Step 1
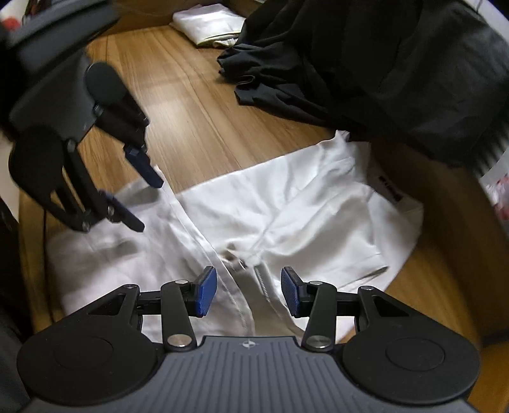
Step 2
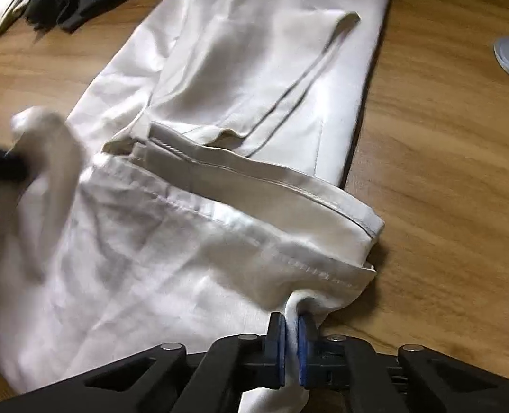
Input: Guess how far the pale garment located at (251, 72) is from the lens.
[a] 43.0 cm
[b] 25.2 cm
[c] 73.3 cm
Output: [b]
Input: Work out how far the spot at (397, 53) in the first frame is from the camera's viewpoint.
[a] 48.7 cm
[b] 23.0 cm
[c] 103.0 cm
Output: [b]
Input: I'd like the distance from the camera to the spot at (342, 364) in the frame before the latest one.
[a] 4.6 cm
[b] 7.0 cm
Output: [a]
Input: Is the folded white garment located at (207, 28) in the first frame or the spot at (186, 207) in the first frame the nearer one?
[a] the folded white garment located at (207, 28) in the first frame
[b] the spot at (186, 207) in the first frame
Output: [b]
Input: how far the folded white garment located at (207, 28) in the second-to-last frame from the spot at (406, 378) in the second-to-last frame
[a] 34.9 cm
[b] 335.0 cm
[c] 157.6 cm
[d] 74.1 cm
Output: [d]
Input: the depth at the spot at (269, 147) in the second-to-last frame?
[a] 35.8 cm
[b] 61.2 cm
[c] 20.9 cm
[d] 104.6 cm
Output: [a]
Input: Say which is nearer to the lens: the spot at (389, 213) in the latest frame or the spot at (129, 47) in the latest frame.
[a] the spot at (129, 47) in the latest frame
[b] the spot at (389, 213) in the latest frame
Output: [b]
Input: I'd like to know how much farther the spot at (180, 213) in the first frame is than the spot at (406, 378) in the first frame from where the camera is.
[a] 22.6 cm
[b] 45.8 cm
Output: [a]
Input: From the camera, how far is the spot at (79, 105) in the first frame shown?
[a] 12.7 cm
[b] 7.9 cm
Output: [a]
